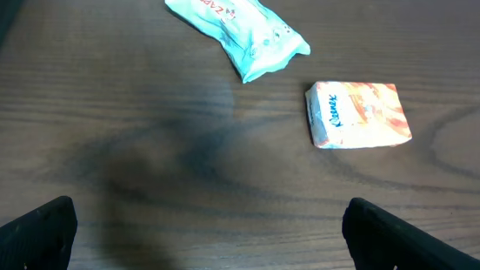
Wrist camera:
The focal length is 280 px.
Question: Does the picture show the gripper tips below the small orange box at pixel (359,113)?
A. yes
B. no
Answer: A.

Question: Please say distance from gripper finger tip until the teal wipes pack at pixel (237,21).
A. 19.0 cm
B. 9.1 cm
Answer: A.

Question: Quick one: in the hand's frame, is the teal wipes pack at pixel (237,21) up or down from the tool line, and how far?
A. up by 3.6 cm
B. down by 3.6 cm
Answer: A.

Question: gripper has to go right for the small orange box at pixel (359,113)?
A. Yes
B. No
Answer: A.

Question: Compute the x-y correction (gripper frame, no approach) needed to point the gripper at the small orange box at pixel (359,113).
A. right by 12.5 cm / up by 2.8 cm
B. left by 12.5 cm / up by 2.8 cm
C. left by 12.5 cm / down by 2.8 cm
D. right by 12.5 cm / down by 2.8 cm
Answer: D.

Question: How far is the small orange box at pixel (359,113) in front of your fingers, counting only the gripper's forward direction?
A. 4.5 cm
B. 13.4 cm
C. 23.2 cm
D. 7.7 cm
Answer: B.

